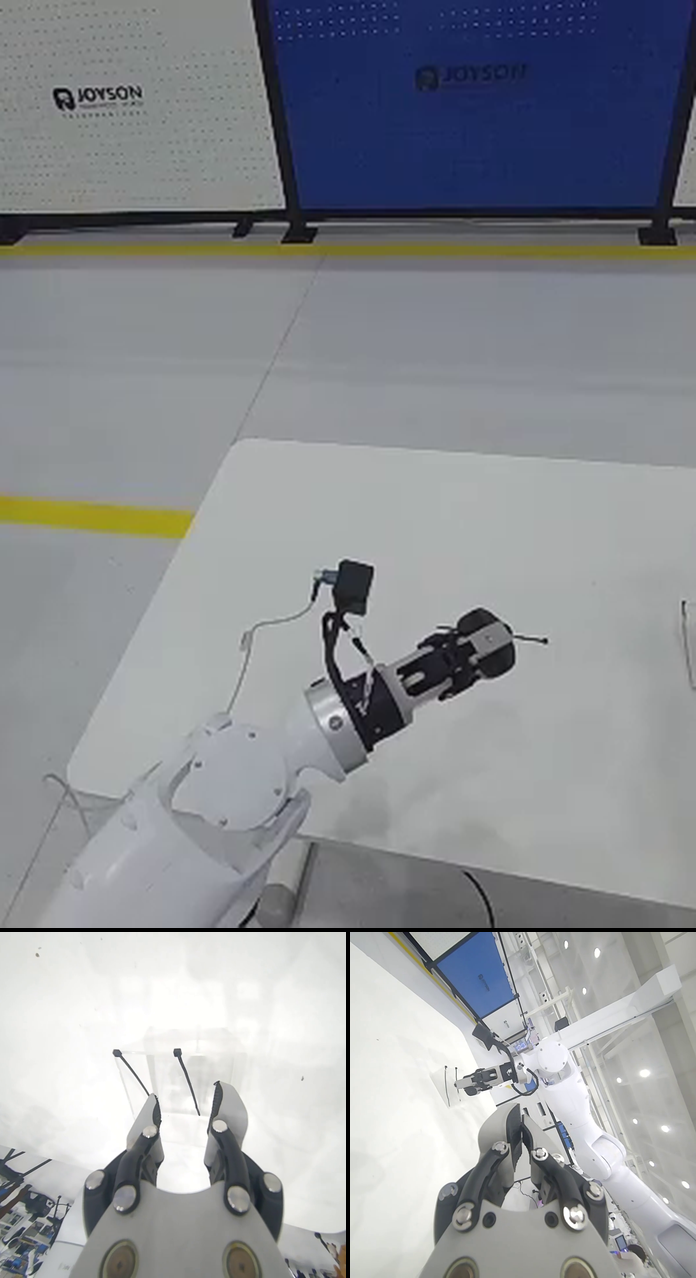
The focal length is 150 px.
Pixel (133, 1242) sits 53 mm from the camera.
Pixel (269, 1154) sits 175 mm from the camera.
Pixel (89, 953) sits 106 mm from the camera.
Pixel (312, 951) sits 66 mm from the camera.
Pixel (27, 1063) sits 207 mm from the camera.
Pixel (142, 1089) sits 177 mm from the camera.
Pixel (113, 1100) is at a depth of 205 mm.
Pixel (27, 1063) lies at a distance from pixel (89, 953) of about 166 mm.
